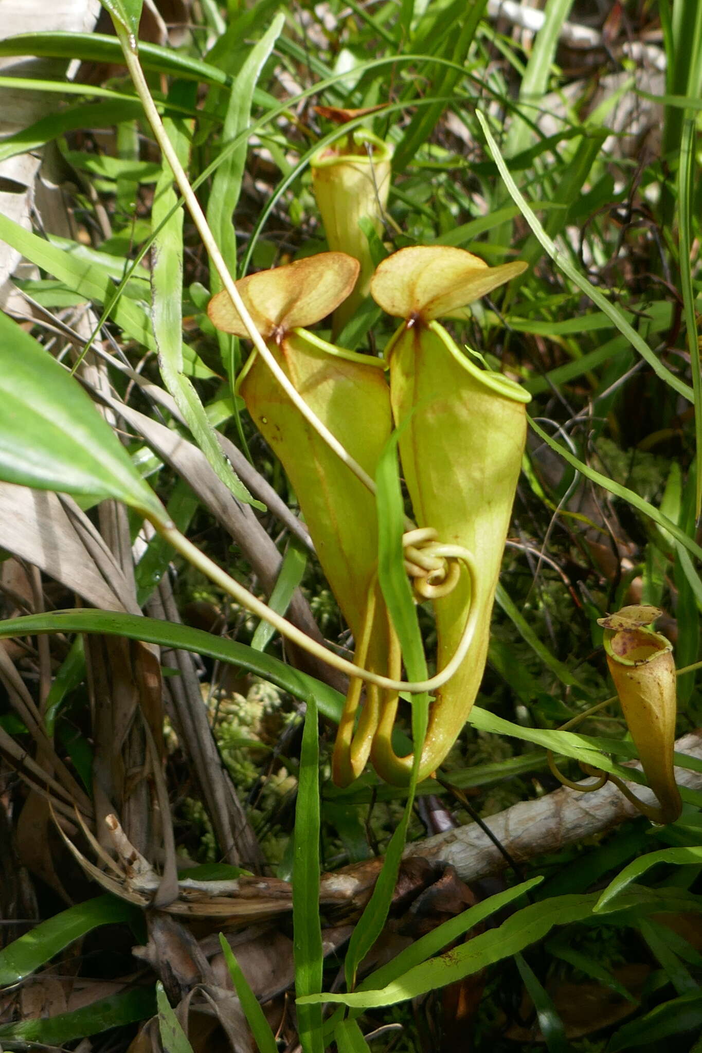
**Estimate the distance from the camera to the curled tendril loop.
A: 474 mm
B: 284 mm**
B

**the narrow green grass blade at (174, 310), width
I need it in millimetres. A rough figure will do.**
10 mm

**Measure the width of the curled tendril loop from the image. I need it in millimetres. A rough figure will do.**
18 mm

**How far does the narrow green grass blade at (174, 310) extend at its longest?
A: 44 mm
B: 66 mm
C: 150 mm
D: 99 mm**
C

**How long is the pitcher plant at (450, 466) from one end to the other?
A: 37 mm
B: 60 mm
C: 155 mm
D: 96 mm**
C

